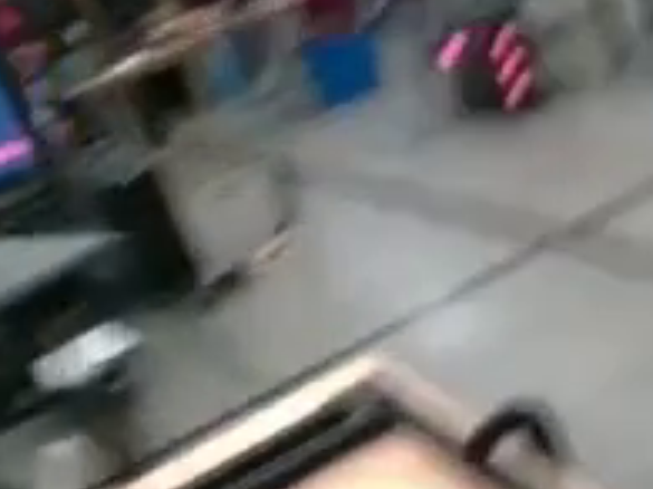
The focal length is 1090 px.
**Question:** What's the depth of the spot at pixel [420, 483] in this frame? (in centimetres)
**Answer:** 90.2 cm

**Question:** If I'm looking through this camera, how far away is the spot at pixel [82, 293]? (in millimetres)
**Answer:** 1446 mm

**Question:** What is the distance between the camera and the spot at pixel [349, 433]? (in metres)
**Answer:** 1.005 m

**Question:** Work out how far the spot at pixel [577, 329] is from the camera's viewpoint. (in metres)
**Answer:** 3.223 m

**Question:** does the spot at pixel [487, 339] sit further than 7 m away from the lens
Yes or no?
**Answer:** No

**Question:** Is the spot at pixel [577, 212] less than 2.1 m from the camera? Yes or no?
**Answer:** No

